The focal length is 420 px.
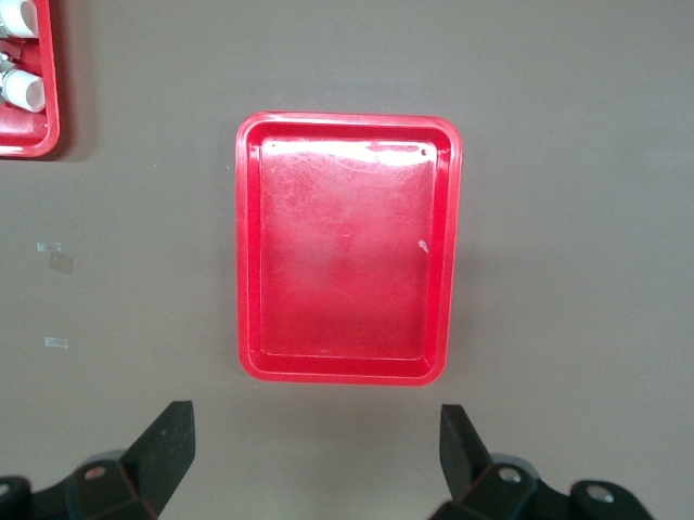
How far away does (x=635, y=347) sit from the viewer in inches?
21.74

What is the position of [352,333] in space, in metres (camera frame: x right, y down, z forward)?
(0.004, 0.094, 0.555)

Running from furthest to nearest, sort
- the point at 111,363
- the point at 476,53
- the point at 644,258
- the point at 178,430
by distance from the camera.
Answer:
1. the point at 111,363
2. the point at 644,258
3. the point at 476,53
4. the point at 178,430

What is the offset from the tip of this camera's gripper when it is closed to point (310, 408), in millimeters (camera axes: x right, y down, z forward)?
(-43, 144, 414)

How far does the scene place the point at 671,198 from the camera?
1.698 feet

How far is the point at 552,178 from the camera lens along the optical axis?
1.695 feet

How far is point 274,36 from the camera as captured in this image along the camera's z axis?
495 millimetres

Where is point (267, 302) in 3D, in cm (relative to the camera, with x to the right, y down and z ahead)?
(-10.8, 5.4, 55.0)

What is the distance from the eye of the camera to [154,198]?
1.745ft

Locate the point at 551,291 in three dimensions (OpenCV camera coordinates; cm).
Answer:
(26.1, 3.9, 54.2)

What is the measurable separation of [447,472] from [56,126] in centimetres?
56.9

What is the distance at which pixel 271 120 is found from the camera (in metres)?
0.486

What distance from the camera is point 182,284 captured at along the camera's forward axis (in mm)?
551

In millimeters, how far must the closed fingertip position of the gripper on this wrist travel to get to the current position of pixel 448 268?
373

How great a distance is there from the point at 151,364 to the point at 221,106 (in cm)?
35.5

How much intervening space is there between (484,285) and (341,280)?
0.185 meters

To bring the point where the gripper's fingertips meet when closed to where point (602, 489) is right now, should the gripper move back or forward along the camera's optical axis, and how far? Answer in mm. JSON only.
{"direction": "back", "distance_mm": 67}

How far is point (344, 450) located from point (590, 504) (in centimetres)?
54.1

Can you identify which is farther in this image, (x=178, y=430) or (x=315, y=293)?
(x=315, y=293)

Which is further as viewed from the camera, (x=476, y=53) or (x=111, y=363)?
(x=111, y=363)

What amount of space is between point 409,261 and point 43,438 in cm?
57.4

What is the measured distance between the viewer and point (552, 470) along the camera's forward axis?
1.923ft

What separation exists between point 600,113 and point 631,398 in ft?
1.245

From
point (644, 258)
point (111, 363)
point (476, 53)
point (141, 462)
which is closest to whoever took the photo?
point (141, 462)

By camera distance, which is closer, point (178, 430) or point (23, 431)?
point (178, 430)

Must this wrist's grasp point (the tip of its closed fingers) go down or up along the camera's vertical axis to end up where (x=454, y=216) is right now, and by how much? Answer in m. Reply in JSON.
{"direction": "up", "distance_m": 0.114}

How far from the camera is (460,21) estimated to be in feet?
1.600
